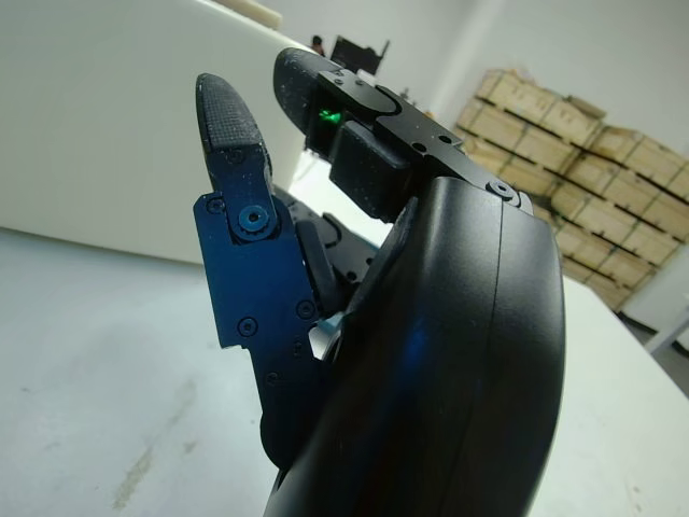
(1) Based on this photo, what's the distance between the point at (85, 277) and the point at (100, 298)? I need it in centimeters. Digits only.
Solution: 2.1
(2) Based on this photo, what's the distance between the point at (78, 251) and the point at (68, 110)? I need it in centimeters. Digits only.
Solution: 8.8
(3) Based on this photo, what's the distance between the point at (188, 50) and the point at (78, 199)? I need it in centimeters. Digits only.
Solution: 10.8
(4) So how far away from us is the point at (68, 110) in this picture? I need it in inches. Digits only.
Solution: 6.4
